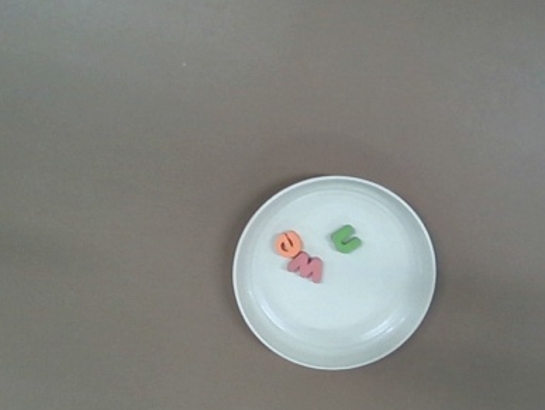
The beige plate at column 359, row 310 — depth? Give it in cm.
55.1
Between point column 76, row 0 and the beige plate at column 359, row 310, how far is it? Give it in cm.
39.6
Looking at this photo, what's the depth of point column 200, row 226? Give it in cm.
55.1
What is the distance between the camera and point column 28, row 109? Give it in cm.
54.1
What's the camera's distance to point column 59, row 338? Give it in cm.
58.1
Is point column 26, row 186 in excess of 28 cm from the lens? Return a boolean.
True
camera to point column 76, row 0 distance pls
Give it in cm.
52.1
